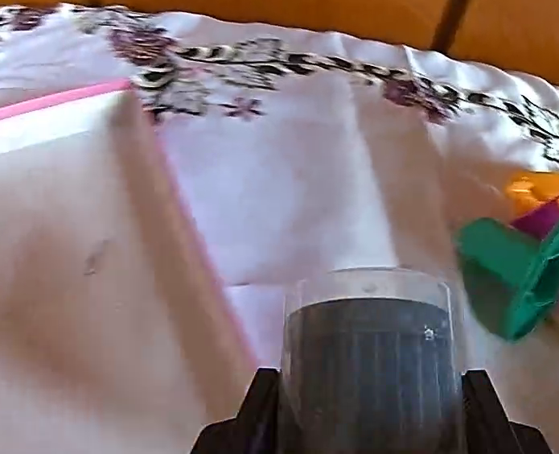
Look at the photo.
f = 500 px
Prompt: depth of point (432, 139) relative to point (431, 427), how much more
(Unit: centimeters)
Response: 26.0

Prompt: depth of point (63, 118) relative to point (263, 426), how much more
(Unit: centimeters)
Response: 19.1

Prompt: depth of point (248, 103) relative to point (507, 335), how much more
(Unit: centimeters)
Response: 10.2

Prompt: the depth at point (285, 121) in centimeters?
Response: 33.5

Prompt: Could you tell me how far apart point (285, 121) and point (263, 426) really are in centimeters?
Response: 26.4

